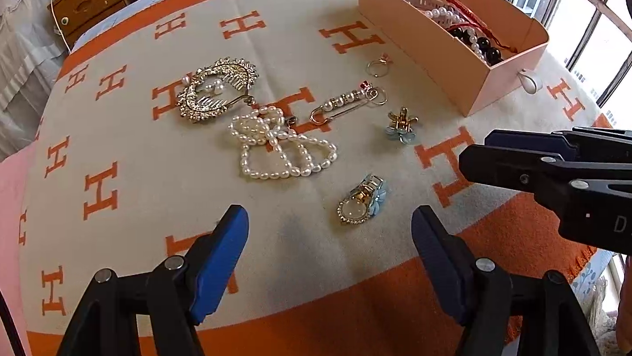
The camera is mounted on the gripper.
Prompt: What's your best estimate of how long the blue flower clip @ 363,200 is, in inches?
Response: approximately 1.3in

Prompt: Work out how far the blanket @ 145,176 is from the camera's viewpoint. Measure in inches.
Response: approximately 6.6in

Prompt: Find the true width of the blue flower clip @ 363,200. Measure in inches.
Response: approximately 0.8in

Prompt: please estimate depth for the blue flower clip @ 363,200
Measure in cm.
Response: approximately 15.1cm

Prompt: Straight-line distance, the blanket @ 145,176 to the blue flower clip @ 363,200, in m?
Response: approximately 0.159m

